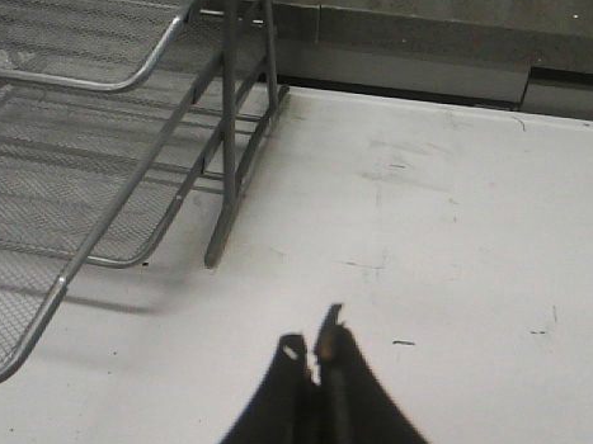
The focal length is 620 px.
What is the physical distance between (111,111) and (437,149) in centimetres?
32.0

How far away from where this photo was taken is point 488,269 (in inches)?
19.00

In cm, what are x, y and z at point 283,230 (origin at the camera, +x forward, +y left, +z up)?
(51.1, 1.0, -0.7)

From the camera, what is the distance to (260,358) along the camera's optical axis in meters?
0.412

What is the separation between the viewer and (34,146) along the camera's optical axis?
56.0 centimetres

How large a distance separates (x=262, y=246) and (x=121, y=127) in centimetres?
20.0

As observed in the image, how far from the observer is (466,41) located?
2.028ft

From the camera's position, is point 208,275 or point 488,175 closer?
point 208,275

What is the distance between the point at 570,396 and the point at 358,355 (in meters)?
0.348

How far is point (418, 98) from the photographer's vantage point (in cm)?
68.0

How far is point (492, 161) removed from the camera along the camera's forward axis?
23.40 inches

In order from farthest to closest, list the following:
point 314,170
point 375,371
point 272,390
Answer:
point 314,170 → point 375,371 → point 272,390

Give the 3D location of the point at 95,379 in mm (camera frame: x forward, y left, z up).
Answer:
(395, 124, -98)

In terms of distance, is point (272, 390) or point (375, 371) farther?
point (375, 371)

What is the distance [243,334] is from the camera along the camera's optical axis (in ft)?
1.400

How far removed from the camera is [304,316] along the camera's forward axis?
0.441 m

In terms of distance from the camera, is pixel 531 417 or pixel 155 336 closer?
pixel 531 417

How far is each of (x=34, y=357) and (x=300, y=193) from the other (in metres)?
0.248

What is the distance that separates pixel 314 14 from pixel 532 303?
35.7 cm

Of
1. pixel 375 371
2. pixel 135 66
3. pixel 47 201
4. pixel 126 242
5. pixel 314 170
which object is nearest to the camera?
pixel 135 66

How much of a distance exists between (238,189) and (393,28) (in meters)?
0.244

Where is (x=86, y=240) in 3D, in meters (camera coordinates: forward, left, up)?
(0.325, 0.108, -0.009)

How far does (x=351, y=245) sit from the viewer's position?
19.64 inches
